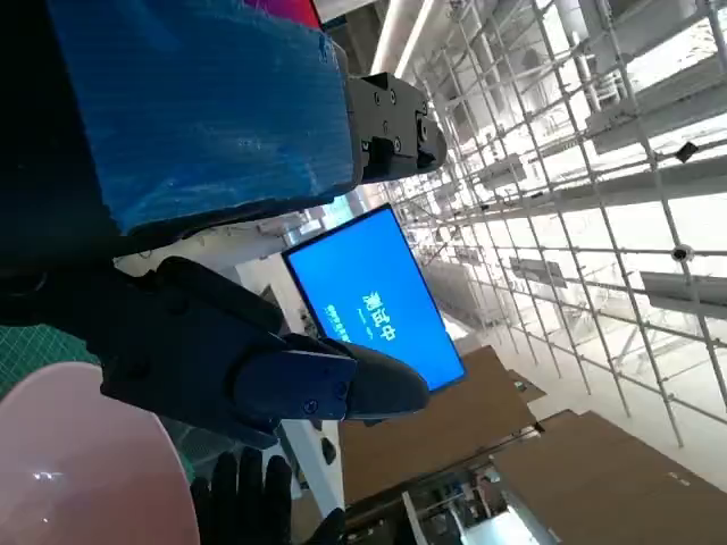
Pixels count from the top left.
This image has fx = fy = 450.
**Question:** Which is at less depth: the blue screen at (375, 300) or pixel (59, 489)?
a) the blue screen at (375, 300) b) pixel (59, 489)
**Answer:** b) pixel (59, 489)

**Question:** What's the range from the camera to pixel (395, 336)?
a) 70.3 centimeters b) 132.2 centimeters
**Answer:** b) 132.2 centimeters

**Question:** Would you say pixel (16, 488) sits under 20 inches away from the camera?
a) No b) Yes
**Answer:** b) Yes

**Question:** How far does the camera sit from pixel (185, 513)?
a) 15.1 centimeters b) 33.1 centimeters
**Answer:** b) 33.1 centimeters

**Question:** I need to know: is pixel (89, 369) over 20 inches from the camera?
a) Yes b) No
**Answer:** b) No

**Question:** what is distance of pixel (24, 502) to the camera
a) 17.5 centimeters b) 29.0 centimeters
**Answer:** b) 29.0 centimeters

